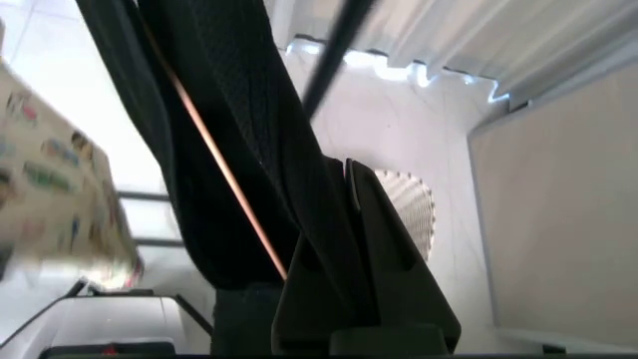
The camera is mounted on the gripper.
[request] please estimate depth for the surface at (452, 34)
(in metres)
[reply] Approximately 1.096 m.
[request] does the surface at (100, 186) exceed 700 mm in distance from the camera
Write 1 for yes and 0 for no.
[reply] 0
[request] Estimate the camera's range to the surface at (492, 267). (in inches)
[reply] Approximately 47.8 in.
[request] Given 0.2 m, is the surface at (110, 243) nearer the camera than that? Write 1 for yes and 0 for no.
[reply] 0
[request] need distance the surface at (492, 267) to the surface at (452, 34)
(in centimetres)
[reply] Approximately 87.5 cm.
